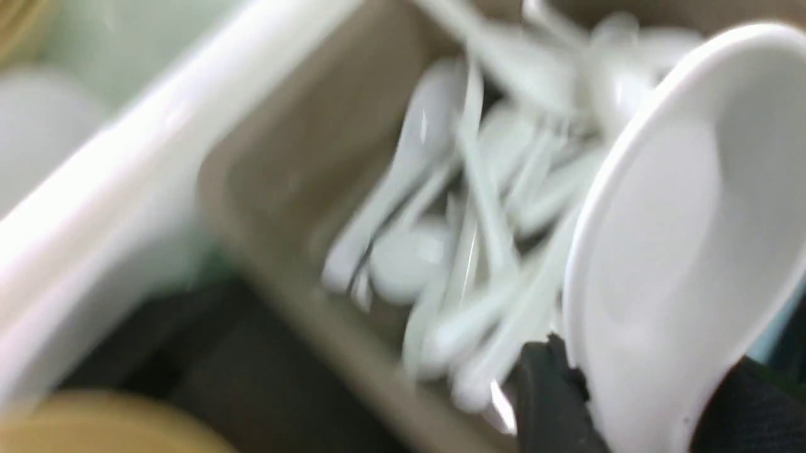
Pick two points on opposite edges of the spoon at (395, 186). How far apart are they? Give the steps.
Physical size ≈ 15.5 cm
Edges: (340, 291), (460, 65)
Size in pixels = √((460 - 340)² + (291 - 65)²) = 256 px
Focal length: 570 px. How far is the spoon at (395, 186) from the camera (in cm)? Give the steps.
Depth = focal length × physical size / size in pixels = 570 × 15.5 / 256 = 34.5 cm
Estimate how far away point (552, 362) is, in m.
0.102
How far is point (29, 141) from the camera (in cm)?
29.9
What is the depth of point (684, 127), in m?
0.089
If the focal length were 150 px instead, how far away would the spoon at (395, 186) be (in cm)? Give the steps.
Depth = focal length × physical size / size in pixels = 150 × 15.5 / 256 = 9.1 cm
